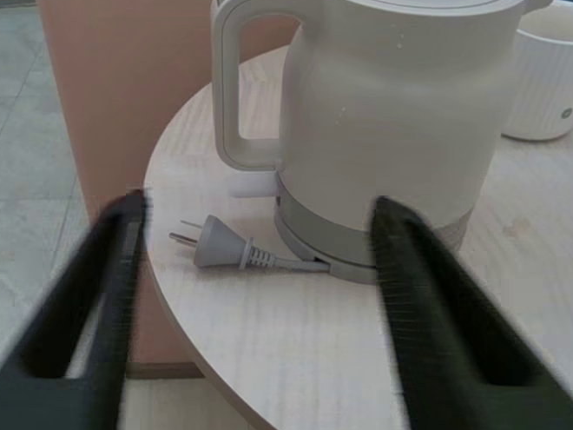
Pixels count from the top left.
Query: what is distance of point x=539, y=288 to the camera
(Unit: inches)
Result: 16.5
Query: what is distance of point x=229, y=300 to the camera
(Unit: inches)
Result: 15.2
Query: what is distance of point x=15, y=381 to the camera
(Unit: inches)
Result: 2.8
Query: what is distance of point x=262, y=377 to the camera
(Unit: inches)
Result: 13.4
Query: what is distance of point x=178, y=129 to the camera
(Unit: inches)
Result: 21.1
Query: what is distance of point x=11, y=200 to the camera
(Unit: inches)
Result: 62.7
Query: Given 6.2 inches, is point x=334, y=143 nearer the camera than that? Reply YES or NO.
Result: NO
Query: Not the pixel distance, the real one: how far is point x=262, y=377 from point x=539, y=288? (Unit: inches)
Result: 8.3
